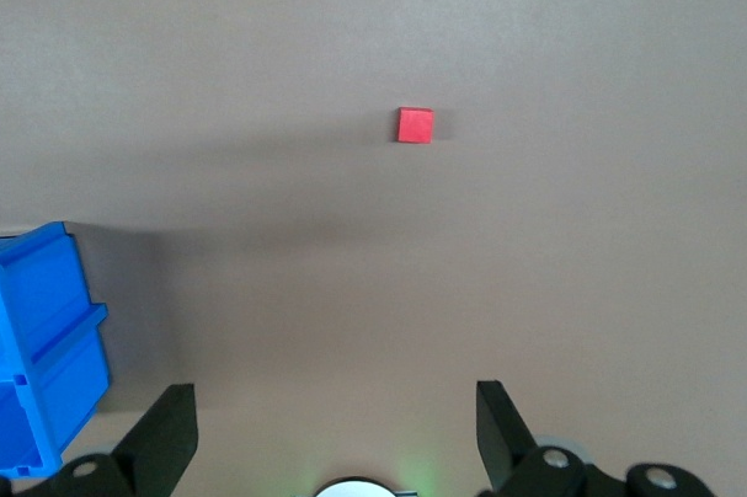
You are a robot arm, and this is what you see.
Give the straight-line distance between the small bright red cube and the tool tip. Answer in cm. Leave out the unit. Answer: 39.3
